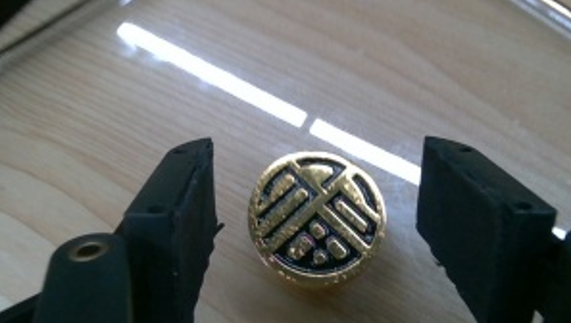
Operator: I'd like the distance from the camera to the point at x=145, y=45. Answer in cm. A rough figure will do. Leave out the unit.
Robot: 16
Operator: Estimate the depth separation of the point at x=191, y=25 relative to the point at x=464, y=239. Answer in cm. A rough figure will do. Leave out the unit.
Robot: 8
Operator: How far away does the point at x=379, y=229 sit from the point where this was shot? Answer in cm. A rough figure will do. Leave out the unit.
Robot: 12
Operator: The point at x=114, y=25 is how far from the camera? Answer in cm. A rough figure will do. Leave out the unit.
Robot: 16
Operator: The point at x=102, y=166: more than 6 cm from the lens or not? Reply YES or NO.
Robot: YES
Operator: I want to know how far the point at x=504, y=66 is from the camera. Answer in cm. A rough figure will do. Leave out the unit.
Robot: 15
Operator: Report the point-to-point distance between the point at x=191, y=25 and the point at x=464, y=239. Answer in cm. A rough figure will do. Leave out the unit.
Robot: 13
